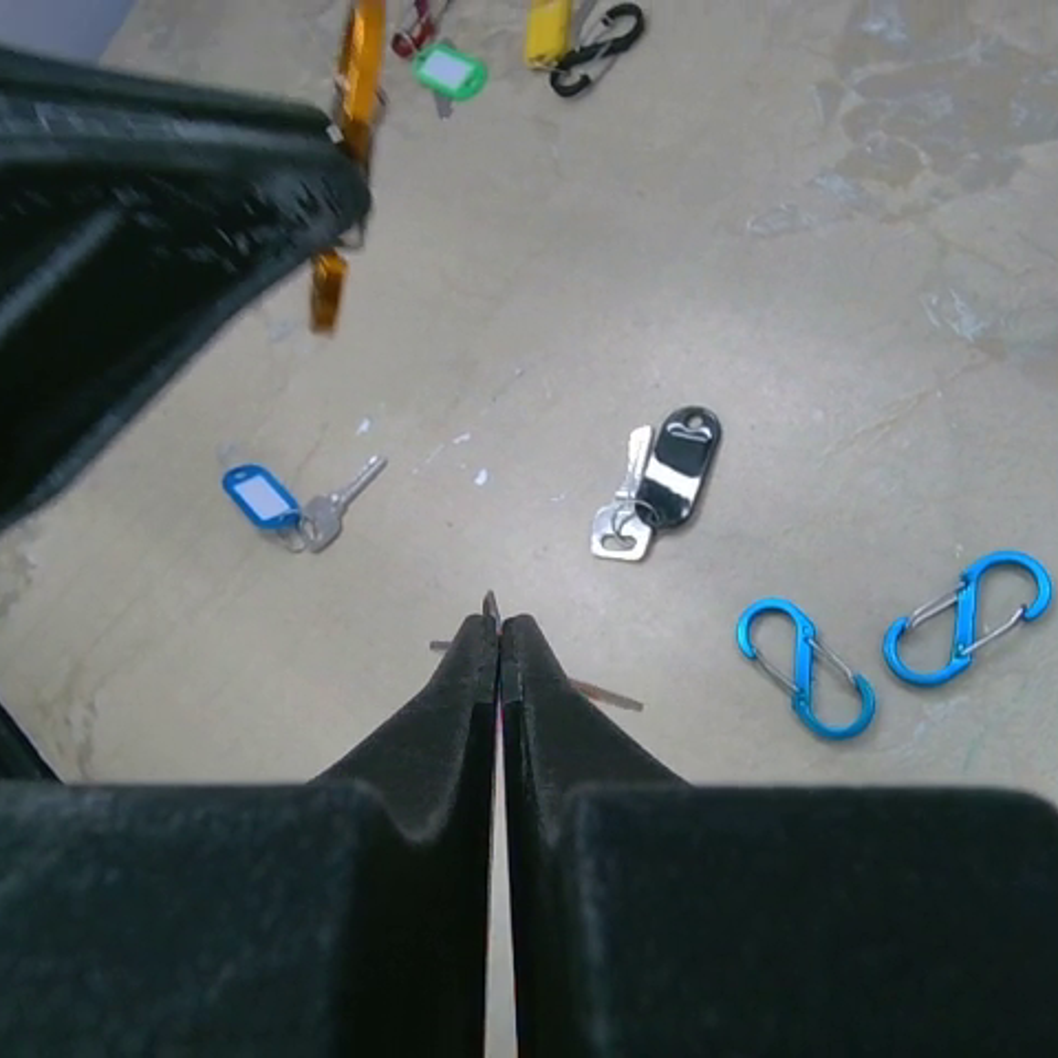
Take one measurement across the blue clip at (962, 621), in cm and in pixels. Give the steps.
Actual span ≈ 5.3 cm
Endpoints: (893, 672), (1041, 564)
Apparent span = √((1041 − 893)² + (672 − 564)²) = 183 px
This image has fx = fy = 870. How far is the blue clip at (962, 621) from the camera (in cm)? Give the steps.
Distance from the camera = focal length × actual span ÷ apparent span = 870 × 5.3 ÷ 183 = 25.2 cm
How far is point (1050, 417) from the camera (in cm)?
26.6
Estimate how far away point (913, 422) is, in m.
0.285
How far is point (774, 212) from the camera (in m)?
0.331
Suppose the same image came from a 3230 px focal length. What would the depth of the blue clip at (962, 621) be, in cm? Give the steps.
Distance from the camera = focal length × actual span ÷ apparent span = 3230 × 5.3 ÷ 183 = 93.5 cm
